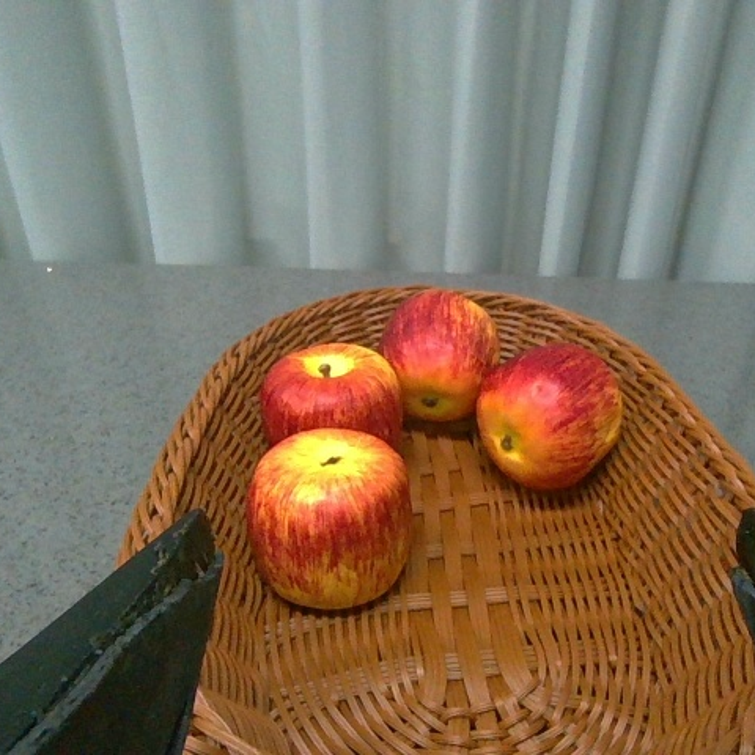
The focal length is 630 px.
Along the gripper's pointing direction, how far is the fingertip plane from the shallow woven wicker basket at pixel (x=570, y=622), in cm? 9.6 cm in the pointing direction.
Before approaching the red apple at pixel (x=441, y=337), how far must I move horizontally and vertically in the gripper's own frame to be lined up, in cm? In the gripper's frame, pointing the fingers straight at the red apple at pixel (x=441, y=337) calls for a shift of 1.0 cm right and 7.9 cm down.
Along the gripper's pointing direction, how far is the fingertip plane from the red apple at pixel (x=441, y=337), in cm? 23.2 cm in the pointing direction.
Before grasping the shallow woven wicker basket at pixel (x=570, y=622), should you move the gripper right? Yes.
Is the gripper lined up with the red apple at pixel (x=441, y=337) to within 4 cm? No.
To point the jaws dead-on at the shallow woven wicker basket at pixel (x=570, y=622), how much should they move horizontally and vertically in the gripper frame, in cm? The gripper should go 5.8 cm right and 14.2 cm down.
